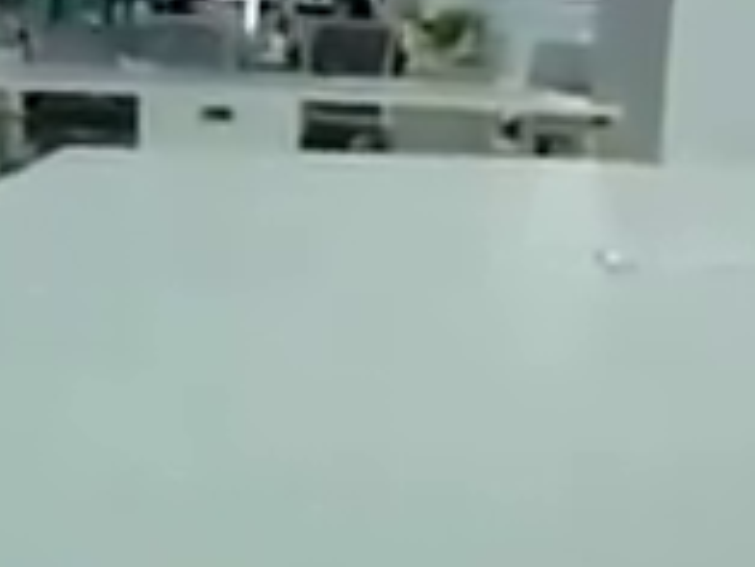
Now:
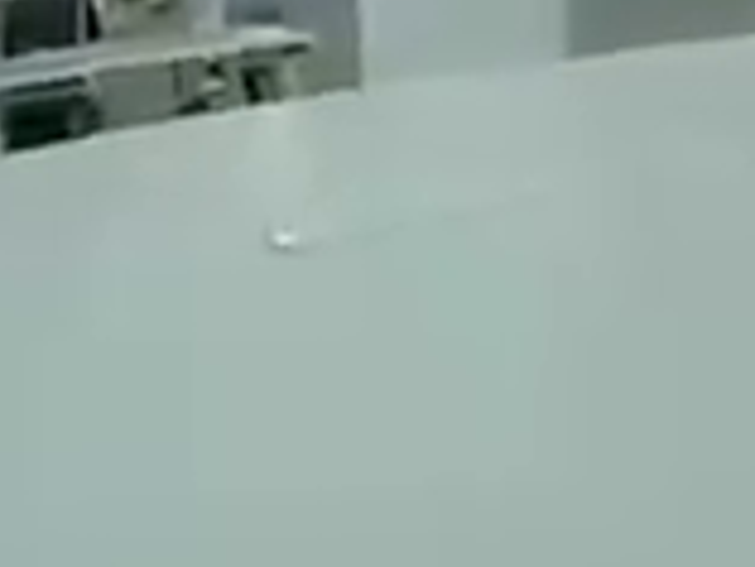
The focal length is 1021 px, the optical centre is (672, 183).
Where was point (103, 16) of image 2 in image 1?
[410, 57]
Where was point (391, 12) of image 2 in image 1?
[692, 104]
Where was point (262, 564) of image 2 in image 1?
[592, 464]
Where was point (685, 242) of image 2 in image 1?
out of view
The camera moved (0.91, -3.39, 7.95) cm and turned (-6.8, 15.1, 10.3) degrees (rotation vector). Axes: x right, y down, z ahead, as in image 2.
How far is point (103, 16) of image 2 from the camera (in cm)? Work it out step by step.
Match in image 1: (410, 57)
Lens distortion: too large to triangulate
Depth by eye ≈ 350.6 cm
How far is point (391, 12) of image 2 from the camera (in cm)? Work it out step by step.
Match in image 1: (692, 104)
Lens distortion: too large to triangulate
Depth by eye ≈ 277.2 cm
